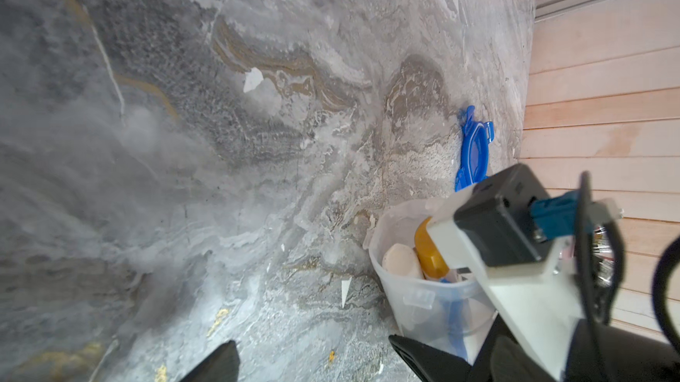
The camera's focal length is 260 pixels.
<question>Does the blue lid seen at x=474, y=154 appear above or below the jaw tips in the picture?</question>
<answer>above</answer>
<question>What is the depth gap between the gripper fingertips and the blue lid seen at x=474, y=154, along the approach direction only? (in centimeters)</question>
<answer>~27.0 cm</answer>
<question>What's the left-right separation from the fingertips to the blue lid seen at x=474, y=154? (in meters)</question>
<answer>0.145 m right</answer>
